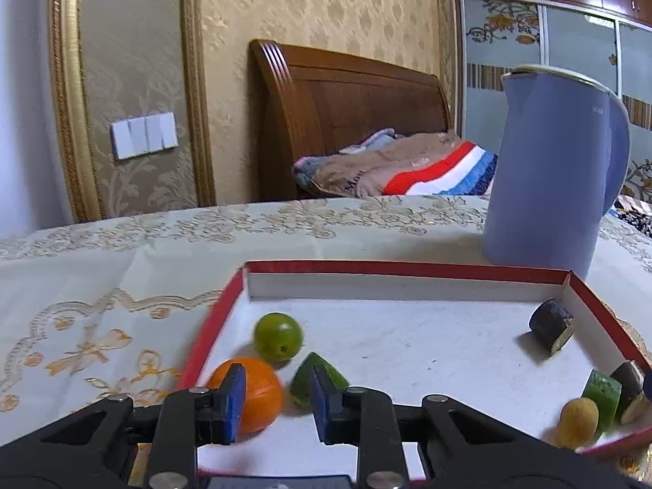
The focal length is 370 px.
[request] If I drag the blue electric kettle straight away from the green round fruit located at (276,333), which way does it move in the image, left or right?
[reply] right
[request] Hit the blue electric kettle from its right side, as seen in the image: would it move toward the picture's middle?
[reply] yes
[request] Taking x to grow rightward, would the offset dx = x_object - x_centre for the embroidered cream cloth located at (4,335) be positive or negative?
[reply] negative
